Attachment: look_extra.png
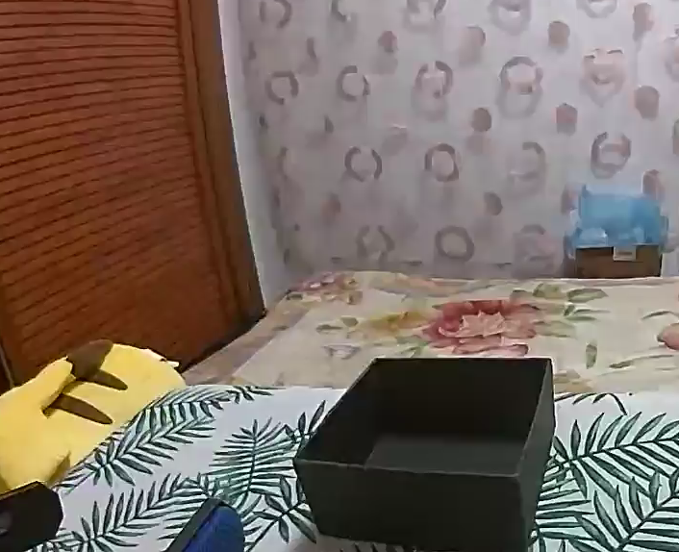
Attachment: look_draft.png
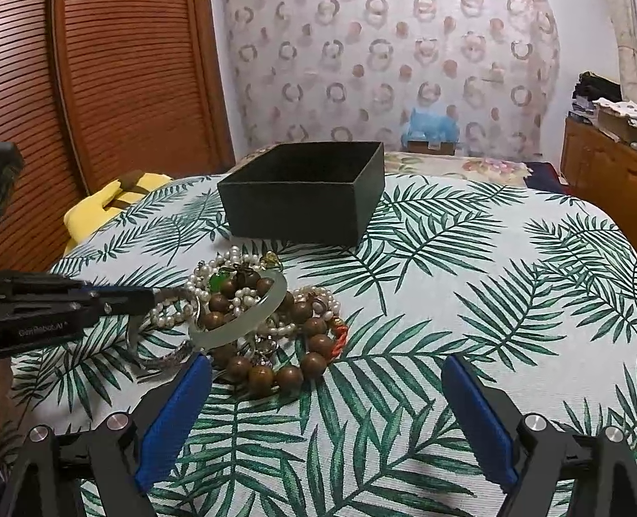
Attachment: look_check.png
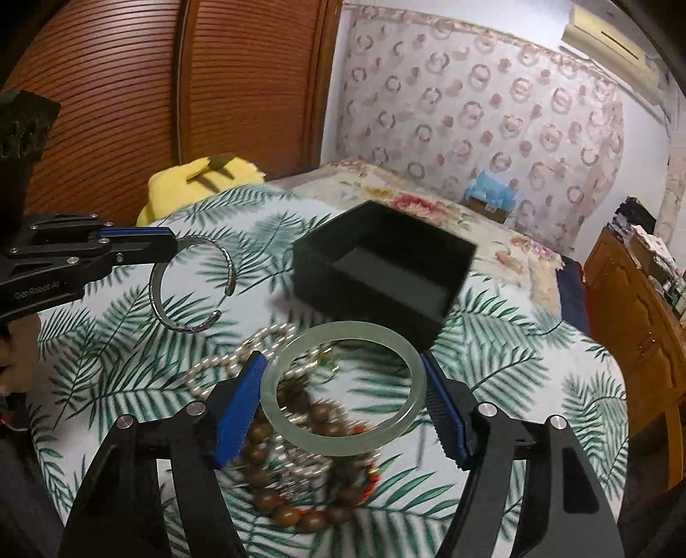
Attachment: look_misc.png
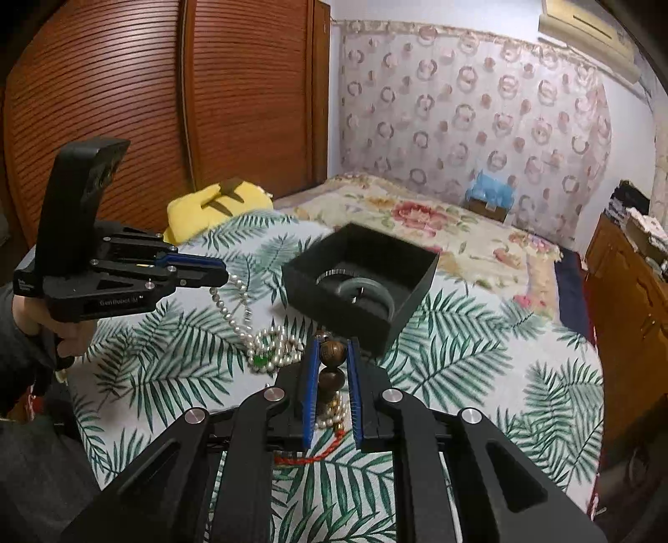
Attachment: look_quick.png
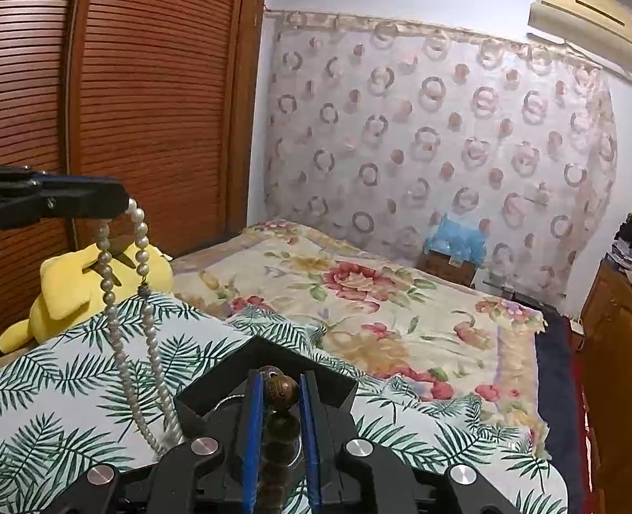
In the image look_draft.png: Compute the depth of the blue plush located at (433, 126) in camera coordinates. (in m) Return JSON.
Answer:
{"value_m": 1.79}
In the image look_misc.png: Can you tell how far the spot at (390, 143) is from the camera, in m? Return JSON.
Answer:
{"value_m": 1.90}
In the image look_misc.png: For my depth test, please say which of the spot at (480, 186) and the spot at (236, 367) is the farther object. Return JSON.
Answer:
{"value": "spot at (480, 186)"}
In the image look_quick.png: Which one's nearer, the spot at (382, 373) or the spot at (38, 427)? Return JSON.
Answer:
{"value": "spot at (38, 427)"}
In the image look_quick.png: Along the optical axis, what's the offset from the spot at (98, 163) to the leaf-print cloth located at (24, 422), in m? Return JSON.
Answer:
{"value_m": -0.59}
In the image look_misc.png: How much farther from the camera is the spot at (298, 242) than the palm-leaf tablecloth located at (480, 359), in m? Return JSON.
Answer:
{"value_m": 0.17}
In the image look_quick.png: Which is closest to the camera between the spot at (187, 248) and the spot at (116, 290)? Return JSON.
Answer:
{"value": "spot at (116, 290)"}
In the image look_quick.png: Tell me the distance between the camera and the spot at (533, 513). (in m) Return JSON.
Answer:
{"value_m": 0.21}
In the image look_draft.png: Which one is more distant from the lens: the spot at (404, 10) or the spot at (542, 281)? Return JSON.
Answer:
{"value": "spot at (404, 10)"}
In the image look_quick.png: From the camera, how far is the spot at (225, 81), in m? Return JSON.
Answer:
{"value_m": 1.21}
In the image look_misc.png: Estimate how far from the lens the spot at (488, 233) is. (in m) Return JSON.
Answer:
{"value_m": 1.05}
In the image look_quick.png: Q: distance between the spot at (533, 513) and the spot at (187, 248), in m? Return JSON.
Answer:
{"value_m": 1.36}
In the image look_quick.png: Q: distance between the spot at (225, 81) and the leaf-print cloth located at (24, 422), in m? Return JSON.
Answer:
{"value_m": 1.33}
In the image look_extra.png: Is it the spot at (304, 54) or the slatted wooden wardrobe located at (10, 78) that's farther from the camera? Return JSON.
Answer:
{"value": "spot at (304, 54)"}
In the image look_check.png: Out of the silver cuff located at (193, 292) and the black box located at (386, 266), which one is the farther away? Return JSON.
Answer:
{"value": "black box"}
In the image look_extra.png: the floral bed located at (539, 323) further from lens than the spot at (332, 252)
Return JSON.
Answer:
{"value": false}
